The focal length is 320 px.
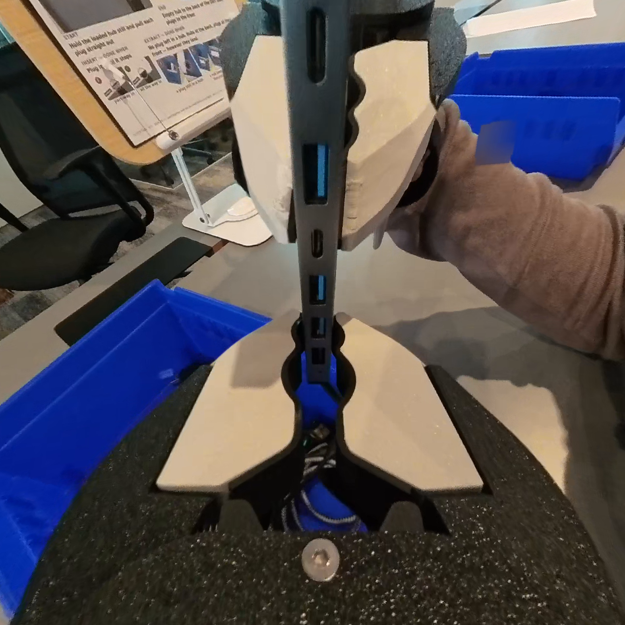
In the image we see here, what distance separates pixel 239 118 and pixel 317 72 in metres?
0.054

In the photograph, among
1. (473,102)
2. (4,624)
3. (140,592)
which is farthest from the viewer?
(473,102)

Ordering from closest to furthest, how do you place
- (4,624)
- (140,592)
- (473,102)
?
(140,592) → (4,624) → (473,102)

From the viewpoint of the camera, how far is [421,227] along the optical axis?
0.239 meters

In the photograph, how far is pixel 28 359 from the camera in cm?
46.1

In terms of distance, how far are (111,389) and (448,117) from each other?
14.25 inches

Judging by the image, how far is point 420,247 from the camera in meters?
0.253

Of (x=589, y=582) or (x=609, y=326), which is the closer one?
(x=589, y=582)

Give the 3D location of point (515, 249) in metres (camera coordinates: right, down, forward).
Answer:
(0.146, -0.043, 0.230)

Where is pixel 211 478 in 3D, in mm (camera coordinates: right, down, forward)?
(-20, 33, 62)

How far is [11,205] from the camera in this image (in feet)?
9.919

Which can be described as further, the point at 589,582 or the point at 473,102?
the point at 473,102

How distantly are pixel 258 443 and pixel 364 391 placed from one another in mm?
30

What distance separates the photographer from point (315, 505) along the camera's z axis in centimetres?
24.2

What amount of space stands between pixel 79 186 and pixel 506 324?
1.698m

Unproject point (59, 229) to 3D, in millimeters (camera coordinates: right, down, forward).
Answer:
(-1034, -326, 1380)

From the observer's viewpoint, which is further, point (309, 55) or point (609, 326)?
point (609, 326)

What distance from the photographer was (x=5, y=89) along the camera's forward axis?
1.296 meters

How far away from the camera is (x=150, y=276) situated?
54.3 cm

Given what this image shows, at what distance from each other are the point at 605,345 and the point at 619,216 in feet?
0.327

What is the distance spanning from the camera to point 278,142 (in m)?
0.096

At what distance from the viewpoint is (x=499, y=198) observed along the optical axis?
8.71 inches
